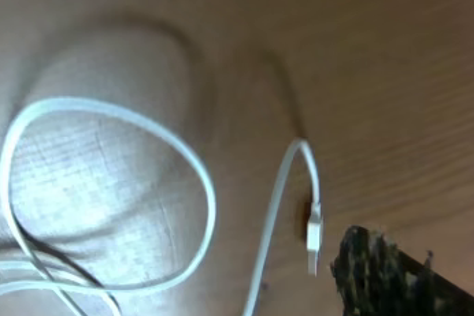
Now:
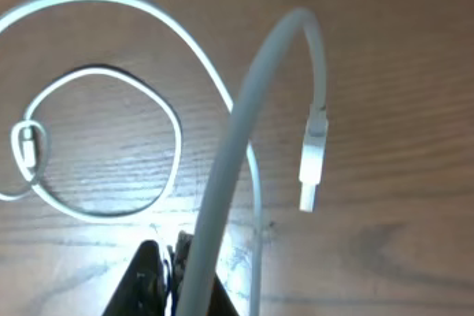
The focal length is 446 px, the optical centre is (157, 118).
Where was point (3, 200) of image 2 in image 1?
out of view
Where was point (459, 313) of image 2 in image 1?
out of view
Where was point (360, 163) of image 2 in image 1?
[361, 204]
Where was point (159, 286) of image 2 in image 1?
on the gripper
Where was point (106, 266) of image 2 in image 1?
out of view
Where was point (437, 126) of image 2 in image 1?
[441, 149]
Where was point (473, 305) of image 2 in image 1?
hidden
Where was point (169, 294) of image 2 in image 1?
on the gripper
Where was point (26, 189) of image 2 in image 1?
out of view
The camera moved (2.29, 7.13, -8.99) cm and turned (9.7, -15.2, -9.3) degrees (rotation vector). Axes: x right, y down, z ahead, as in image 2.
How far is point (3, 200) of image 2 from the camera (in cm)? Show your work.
In image 1: out of view, so can't triangulate
Estimated depth ≈ 30.7 cm
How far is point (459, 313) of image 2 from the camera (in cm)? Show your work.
In image 1: out of view, so can't triangulate
Estimated depth ≈ 28.2 cm
